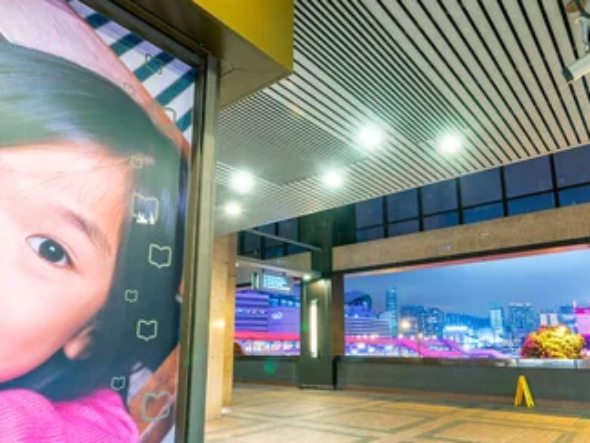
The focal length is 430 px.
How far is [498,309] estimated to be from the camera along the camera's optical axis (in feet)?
93.9

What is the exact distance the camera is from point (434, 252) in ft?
40.4

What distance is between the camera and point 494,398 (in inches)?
424

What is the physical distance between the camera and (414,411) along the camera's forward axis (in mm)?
9328

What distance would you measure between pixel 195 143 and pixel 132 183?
0.45 m

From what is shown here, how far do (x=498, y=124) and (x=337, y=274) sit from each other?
31.6ft

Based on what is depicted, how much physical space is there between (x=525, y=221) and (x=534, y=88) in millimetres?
7202

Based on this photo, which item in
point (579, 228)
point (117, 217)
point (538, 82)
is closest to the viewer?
point (117, 217)

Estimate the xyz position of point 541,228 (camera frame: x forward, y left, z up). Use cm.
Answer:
(1055, -619, -23)

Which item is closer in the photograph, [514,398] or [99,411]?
[99,411]

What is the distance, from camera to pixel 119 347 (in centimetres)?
166

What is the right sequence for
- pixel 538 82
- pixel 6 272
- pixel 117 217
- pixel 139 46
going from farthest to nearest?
1. pixel 538 82
2. pixel 139 46
3. pixel 117 217
4. pixel 6 272

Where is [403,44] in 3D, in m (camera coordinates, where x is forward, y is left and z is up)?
(4.10, -1.01, 1.59)

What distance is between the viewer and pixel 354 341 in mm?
14655

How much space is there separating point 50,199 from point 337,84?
3597 millimetres

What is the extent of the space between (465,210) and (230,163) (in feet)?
27.2

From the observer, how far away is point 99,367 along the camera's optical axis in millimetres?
1585

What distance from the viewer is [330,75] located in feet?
14.9

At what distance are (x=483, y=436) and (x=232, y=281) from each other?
20.6 ft

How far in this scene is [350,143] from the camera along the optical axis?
19.3ft

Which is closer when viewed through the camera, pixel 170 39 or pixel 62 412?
pixel 62 412

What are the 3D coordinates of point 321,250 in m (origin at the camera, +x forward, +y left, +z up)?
(14.91, -0.96, -1.08)

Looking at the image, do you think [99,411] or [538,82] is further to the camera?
[538,82]
